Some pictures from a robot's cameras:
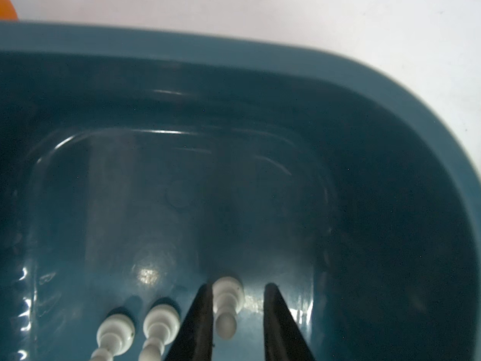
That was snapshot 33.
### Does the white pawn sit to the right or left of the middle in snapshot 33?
left

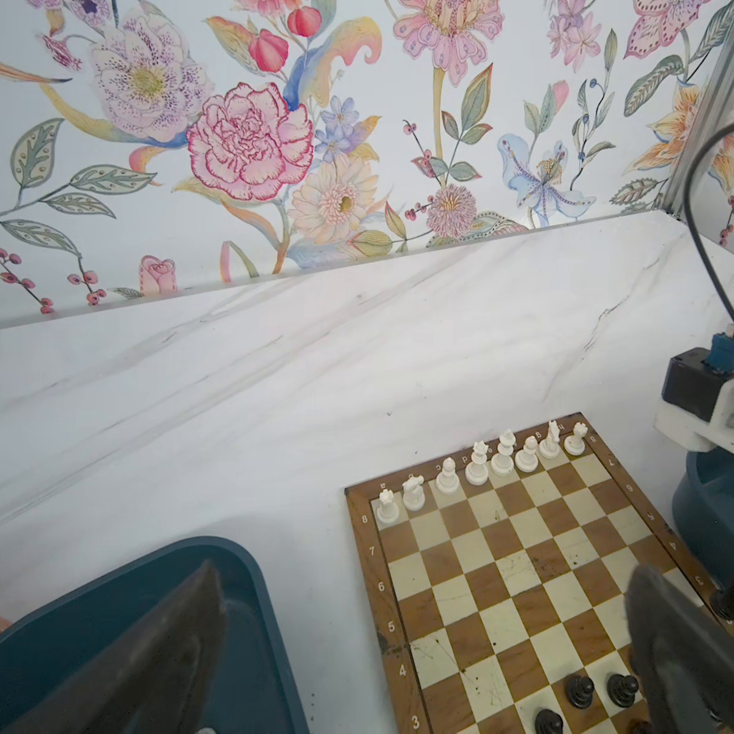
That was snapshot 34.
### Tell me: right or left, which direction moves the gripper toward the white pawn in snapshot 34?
right

